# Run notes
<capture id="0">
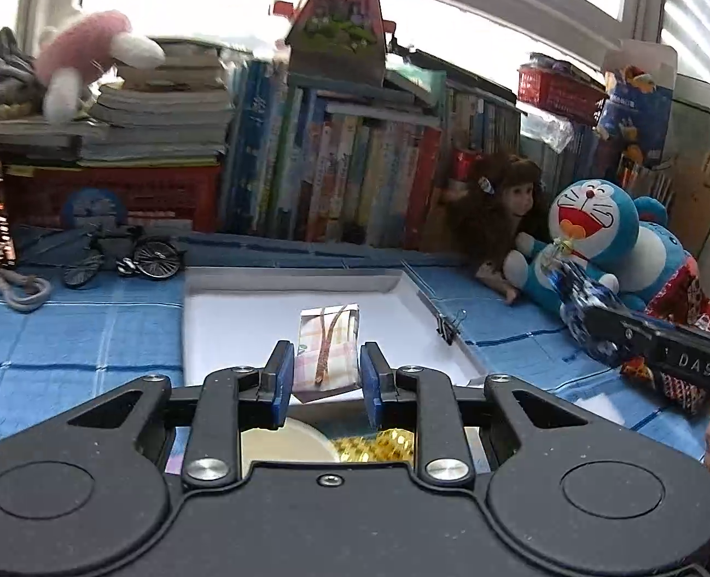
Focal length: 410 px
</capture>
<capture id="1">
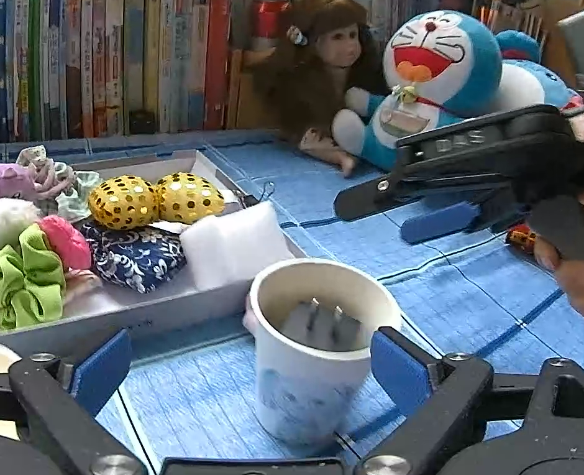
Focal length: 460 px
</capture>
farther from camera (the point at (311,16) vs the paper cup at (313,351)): point at (311,16)
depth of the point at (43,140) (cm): 54.6
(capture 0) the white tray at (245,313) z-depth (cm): 47.2
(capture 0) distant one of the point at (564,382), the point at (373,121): point at (373,121)
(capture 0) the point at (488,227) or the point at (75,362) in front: point at (75,362)
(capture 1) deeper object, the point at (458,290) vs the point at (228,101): point at (228,101)
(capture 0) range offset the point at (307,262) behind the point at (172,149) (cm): 14.1
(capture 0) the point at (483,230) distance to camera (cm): 66.8
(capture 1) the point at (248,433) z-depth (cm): 26.0
